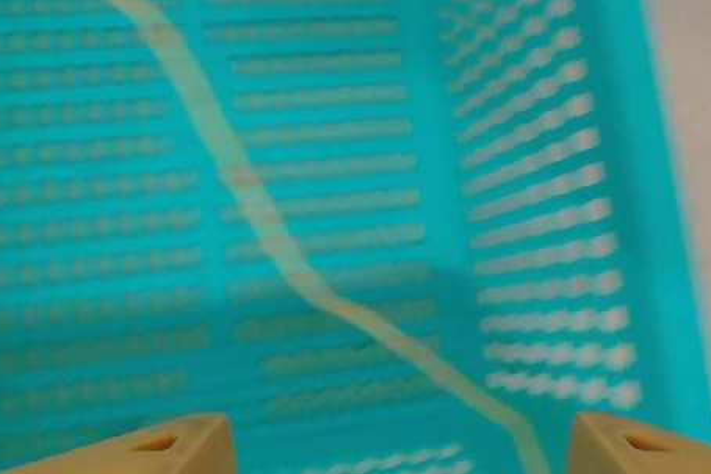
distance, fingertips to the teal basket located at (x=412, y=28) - 8.3 in
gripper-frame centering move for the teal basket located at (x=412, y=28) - 0.1 in right, then 1.0 in up
